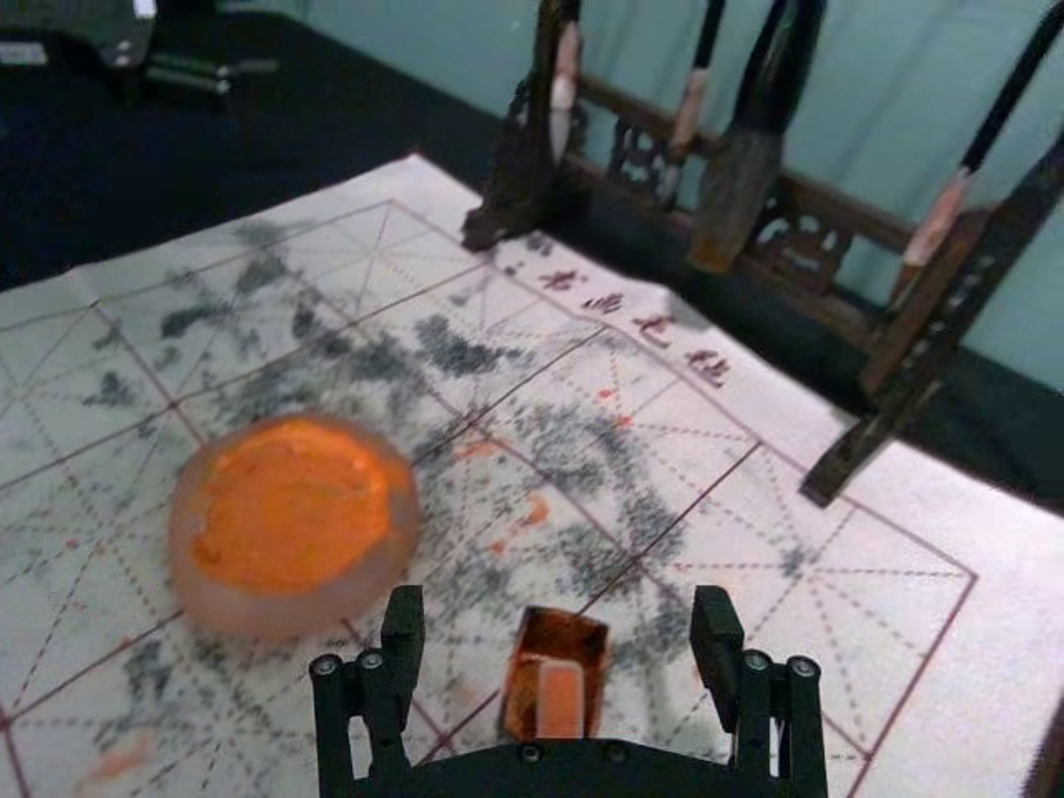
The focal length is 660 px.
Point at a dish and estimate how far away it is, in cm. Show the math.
Position in the image: (251, 620)
Endpoints: (171, 550), (418, 501)
Size in pixels = sqrt((418 - 171)^2 + (550 - 501)^2) = 252 px
Actual size: about 9.0 cm
Distance = focal length * actual size / size in pixels = 660 * 9.0 / 252 = 23.6 cm
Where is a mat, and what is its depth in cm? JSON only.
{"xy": [832, 572], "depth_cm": 26.2}
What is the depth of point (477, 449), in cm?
29.5
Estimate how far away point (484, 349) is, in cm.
34.8
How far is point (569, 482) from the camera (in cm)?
28.2
